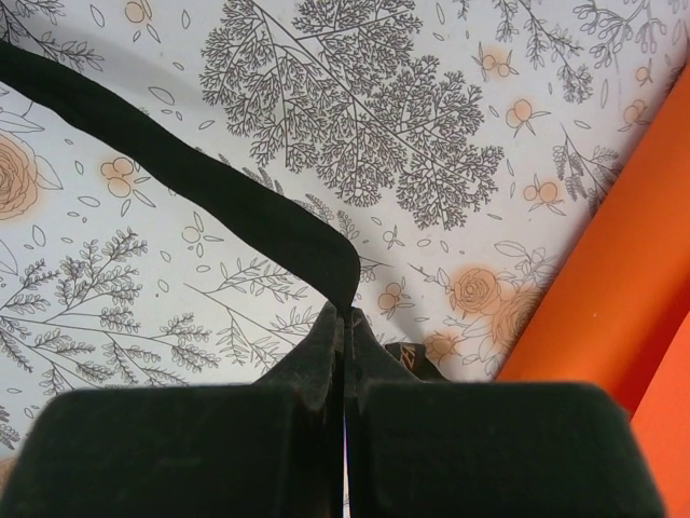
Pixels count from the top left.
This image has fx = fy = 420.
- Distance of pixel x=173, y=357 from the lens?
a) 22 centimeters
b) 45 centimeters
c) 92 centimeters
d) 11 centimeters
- a) 22 centimeters
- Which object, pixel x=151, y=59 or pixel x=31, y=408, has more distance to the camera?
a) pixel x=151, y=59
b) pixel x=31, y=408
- b) pixel x=31, y=408
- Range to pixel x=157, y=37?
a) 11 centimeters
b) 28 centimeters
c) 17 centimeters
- c) 17 centimeters
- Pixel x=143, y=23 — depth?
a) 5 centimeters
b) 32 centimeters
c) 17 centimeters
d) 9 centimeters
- c) 17 centimeters
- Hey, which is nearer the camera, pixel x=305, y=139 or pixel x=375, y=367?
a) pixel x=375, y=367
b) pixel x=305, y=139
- a) pixel x=375, y=367
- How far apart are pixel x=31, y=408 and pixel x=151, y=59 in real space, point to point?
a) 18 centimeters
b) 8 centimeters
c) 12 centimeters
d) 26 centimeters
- a) 18 centimeters
